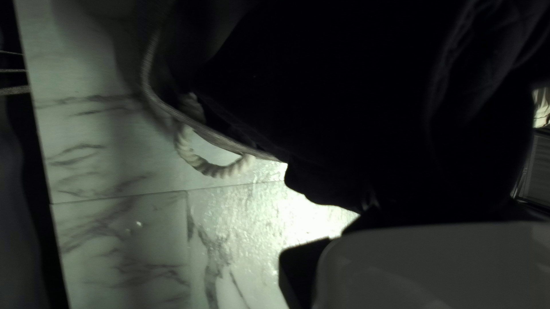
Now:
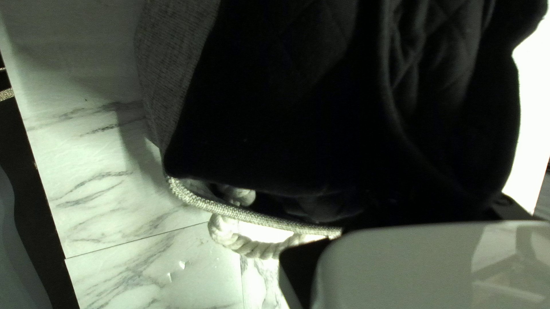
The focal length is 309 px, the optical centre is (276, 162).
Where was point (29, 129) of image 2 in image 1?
[35, 107]
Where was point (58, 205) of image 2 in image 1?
[50, 163]
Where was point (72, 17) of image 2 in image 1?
[73, 37]
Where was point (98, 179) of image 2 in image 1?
[79, 148]
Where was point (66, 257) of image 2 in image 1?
[51, 202]
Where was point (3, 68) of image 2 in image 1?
[25, 66]
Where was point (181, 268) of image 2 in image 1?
[138, 227]
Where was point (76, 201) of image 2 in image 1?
[62, 162]
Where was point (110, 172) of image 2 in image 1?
[89, 144]
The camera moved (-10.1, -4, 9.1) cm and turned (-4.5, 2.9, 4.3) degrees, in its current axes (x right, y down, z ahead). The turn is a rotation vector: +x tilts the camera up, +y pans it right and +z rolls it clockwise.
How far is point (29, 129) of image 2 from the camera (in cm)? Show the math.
Match in image 1: (35, 107)
Lens distortion: small
With the camera's turn undone = (35, 107) rotated by (4.5, -2.9, -4.3) degrees = (0, 99)
Shift in y = 99 - 129 = -30 px
Pixels from centre = 99 - 162 = -63 px
Depth = (focal length × move down - pixels from centre × move ahead) / shift = (309 × (-4) - (-63) × 9.1) / (-30) = (-1236 - (-573.3)) / (-30) = -662.7 / (-30) = 22.1 cm
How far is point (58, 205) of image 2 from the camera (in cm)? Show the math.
Match in image 1: (50, 163)
Lens distortion: small
With the camera's turn undone = (50, 163) rotated by (4.5, -2.9, -4.3) degrees = (25, 157)
Shift in y = 157 - 205 = -48 px
Pixels from centre = 157 - 162 = -5 px
Depth = (focal length × move down - pixels from centre × move ahead) / shift = (309 × (-4) - (-5) × 9.1) / (-48) = (-1236 - (-45.5)) / (-48) = -1190.5 / (-48) = 24.8 cm
